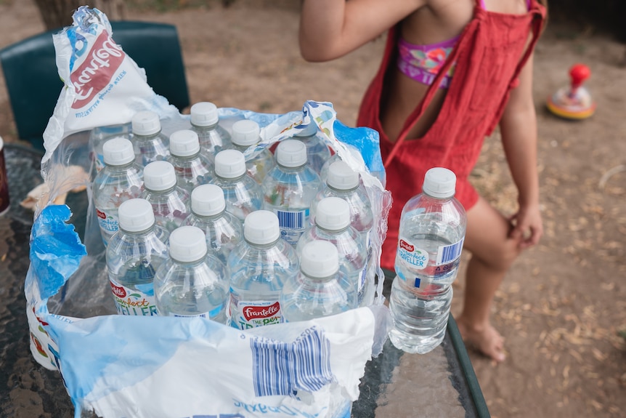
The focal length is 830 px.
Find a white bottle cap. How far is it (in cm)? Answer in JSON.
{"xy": [319, 259], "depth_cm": 66.1}
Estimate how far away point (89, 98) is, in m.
0.767
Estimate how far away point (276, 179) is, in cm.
76.9
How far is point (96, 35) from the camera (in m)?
0.753
